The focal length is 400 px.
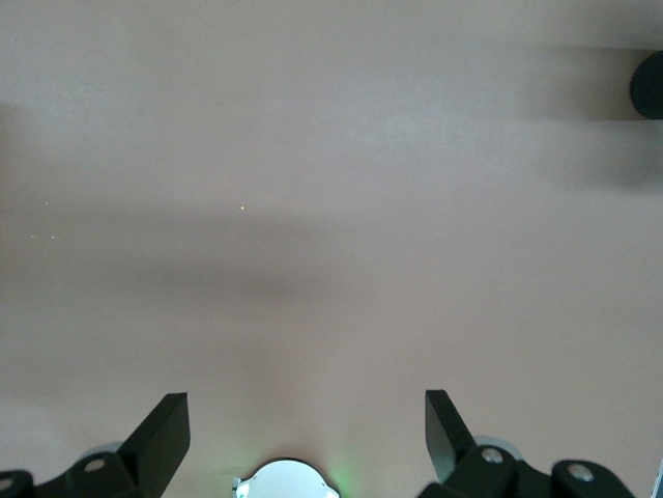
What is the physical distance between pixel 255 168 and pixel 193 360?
0.35 m

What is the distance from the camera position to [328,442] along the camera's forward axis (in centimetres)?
72.3

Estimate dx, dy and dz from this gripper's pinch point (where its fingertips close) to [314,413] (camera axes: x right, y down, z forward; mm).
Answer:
(-24, 229, 546)

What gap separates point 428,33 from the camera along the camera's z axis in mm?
578

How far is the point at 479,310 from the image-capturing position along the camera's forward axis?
666 millimetres

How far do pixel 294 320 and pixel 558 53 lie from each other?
22.57 inches

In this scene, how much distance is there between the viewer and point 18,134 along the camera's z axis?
61.3cm

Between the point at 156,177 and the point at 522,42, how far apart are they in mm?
586

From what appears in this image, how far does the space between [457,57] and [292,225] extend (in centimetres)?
35.1

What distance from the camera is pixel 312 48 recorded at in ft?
1.92

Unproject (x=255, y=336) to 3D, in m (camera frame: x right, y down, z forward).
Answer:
(-0.133, 0.146, 0.680)

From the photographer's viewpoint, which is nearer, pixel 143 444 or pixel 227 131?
pixel 143 444

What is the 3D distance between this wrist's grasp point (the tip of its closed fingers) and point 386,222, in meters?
0.49

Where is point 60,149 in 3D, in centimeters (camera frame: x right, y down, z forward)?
(-42.5, -15.6, 61.7)

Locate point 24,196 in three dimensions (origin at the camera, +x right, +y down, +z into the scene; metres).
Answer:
(-0.494, -0.086, 0.633)

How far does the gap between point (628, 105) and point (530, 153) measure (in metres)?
0.16

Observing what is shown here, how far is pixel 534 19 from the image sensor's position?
1.879ft

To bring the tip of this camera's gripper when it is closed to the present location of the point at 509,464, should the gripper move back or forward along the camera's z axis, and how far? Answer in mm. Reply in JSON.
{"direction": "back", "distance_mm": 64}

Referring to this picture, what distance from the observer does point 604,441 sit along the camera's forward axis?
0.72 meters

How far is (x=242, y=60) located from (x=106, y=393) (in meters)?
0.61

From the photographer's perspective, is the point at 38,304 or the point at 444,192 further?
the point at 38,304

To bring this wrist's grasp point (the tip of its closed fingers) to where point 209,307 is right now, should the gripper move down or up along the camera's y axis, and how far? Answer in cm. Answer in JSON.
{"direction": "down", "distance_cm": 3.5}

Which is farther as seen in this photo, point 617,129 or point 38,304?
point 38,304

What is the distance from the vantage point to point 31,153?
2.029ft

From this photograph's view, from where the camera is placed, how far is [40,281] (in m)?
0.66

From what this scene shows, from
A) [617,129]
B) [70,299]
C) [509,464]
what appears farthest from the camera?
[70,299]

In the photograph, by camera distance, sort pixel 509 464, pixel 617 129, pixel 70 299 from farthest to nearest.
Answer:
pixel 70 299 → pixel 617 129 → pixel 509 464
